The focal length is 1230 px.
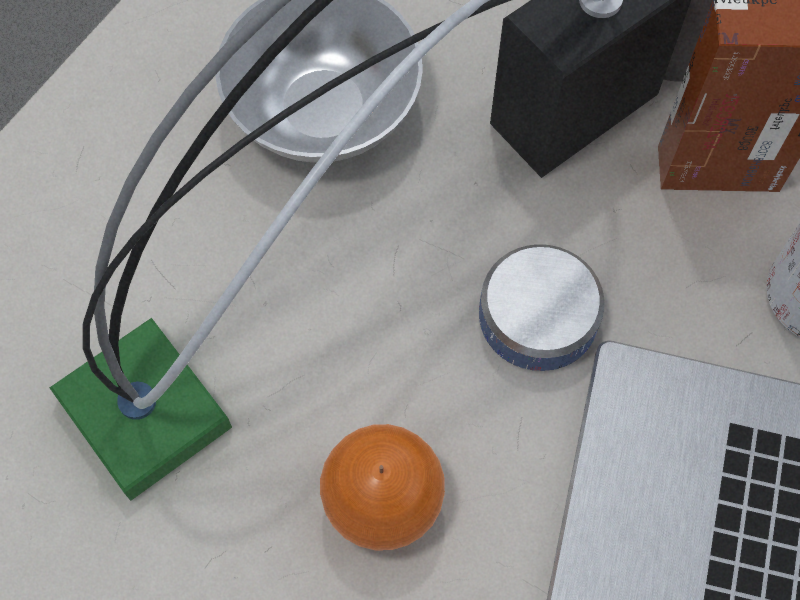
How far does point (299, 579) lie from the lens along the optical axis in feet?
2.625

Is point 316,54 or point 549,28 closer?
point 549,28

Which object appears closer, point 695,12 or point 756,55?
point 756,55

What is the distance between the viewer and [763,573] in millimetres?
788

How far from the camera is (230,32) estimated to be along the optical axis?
35.63 inches

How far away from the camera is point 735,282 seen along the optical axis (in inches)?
34.78

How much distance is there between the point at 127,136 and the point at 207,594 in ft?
1.159

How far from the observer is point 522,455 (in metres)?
0.833

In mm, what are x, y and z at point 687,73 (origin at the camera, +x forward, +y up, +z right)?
(831, 154, 195)

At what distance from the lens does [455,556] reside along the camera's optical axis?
806 millimetres

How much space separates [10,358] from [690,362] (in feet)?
1.557

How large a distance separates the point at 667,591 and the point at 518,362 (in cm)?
18.0

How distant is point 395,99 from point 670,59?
21.0cm

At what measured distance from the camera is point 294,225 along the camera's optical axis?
2.960 ft

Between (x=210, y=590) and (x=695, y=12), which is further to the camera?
(x=695, y=12)

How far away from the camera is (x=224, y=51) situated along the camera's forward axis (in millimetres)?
609

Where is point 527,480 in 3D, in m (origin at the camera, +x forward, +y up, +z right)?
(0.826, -0.122, 0.086)
